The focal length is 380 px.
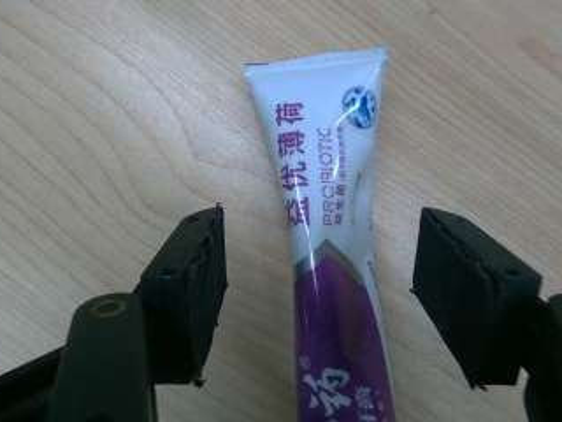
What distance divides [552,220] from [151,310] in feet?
0.449

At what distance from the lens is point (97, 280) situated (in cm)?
13.3

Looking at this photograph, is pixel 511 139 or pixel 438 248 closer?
pixel 438 248

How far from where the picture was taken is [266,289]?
0.435 ft

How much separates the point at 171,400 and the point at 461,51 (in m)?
0.162

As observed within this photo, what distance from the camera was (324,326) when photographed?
102 mm

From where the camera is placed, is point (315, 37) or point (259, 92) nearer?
point (259, 92)

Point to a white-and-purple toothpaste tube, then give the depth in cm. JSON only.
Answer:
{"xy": [331, 255], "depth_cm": 10.5}

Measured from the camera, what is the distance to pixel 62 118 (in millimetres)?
140

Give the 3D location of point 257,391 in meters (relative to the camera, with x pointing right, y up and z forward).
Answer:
(-0.008, -0.061, 0.129)

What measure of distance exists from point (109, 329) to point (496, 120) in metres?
0.140

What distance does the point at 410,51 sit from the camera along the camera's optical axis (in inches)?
5.52

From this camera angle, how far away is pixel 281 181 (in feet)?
0.358

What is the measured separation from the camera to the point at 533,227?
133 millimetres

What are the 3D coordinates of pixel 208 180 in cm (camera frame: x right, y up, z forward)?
(-2.6, 1.1, 13.7)

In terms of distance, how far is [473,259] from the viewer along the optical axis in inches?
2.98

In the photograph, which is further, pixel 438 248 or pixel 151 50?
pixel 151 50

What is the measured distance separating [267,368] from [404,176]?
8.2 cm
